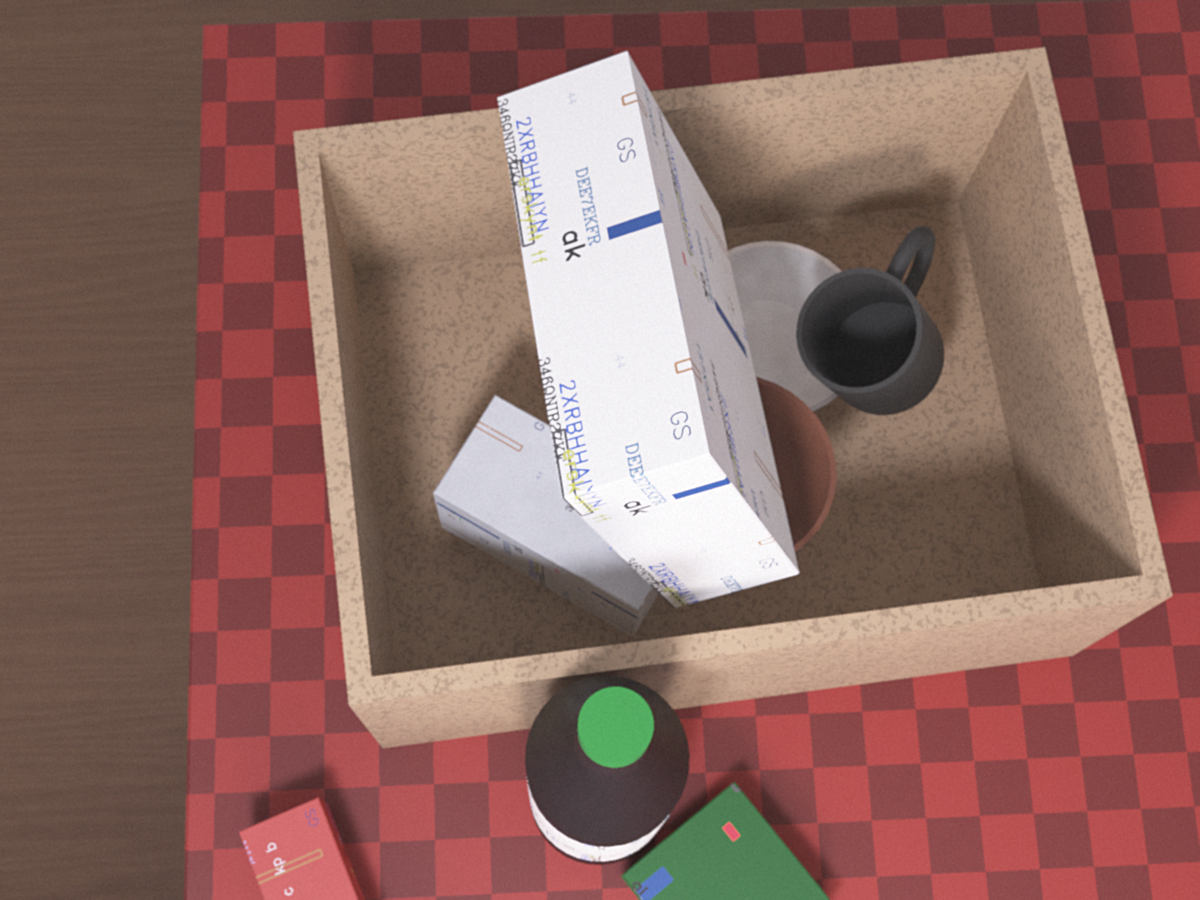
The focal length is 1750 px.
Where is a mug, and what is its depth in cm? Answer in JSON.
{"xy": [875, 332], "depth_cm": 100.9}
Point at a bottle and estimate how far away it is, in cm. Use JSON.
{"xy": [605, 768], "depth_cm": 71.7}
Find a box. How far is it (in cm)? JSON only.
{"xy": [533, 518], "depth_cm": 94.3}
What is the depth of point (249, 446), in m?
1.03
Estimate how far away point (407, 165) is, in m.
0.94
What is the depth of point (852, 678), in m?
0.98
